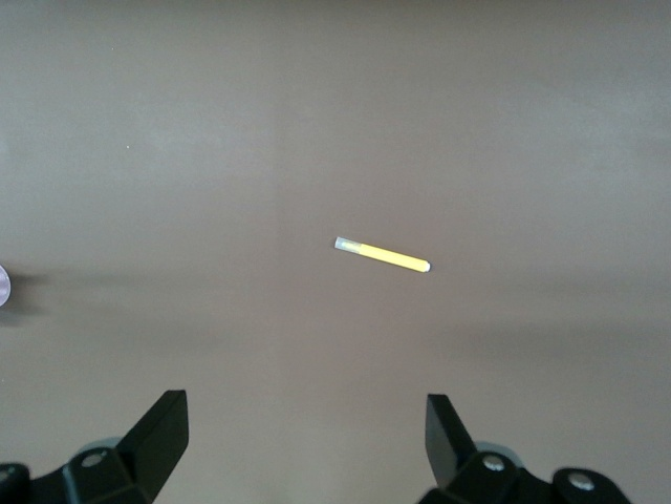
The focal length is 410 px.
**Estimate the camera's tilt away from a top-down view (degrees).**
About 11°.

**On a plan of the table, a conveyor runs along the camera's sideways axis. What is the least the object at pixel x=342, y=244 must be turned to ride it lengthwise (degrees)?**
About 14°.

